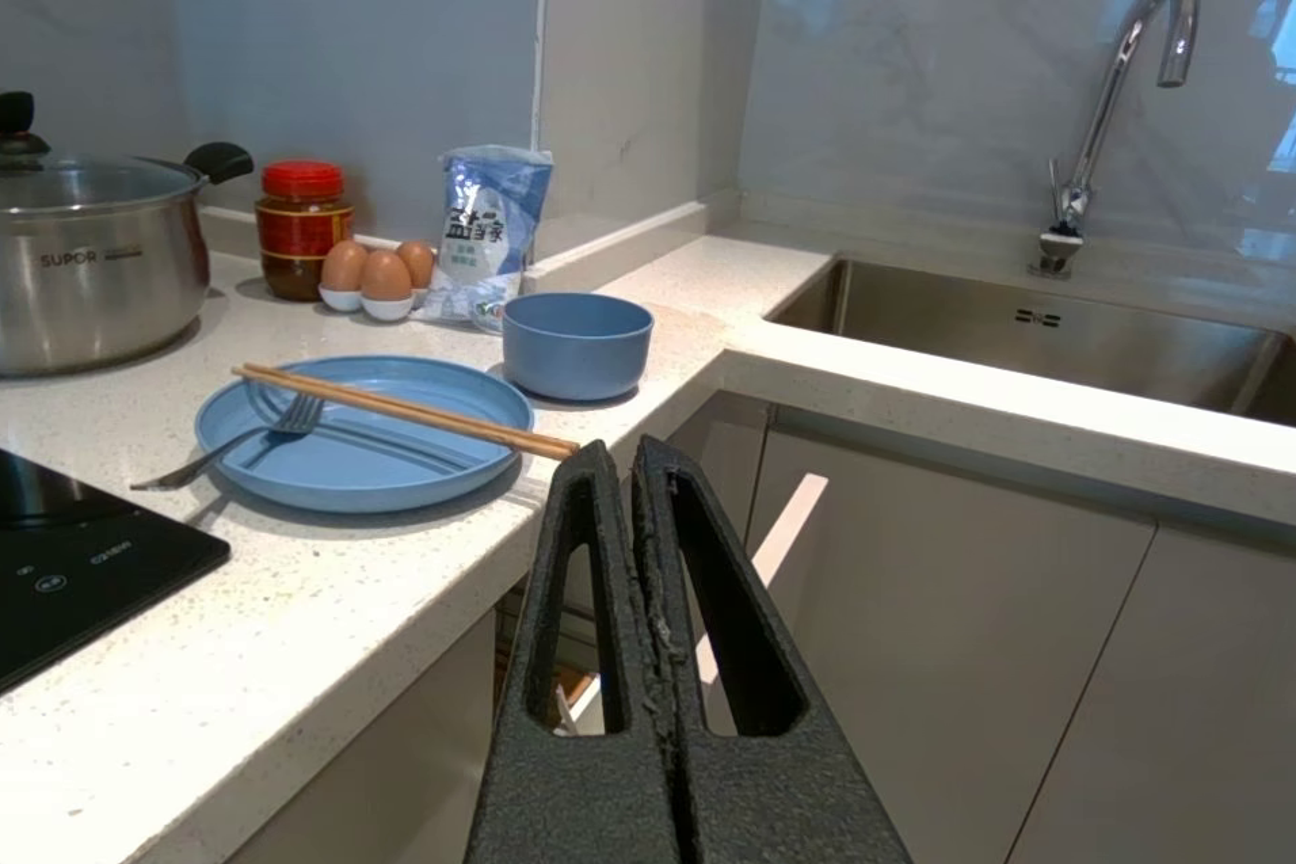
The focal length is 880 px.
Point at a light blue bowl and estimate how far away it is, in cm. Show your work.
Location: (576, 345)
Edges: (503, 349), (648, 349)
Size in pixels = 648 - 503 = 145 px
Physical size ≈ 10.6 cm
Depth = focal length * physical size / size in pixels = 880 * 10.6 / 145 = 64.3 cm
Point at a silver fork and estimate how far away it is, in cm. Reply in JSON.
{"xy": [300, 417], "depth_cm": 57.4}
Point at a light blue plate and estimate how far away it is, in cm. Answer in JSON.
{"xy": [361, 441], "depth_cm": 56.0}
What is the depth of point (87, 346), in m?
0.627
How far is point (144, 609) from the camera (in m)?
0.406
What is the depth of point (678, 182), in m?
1.090
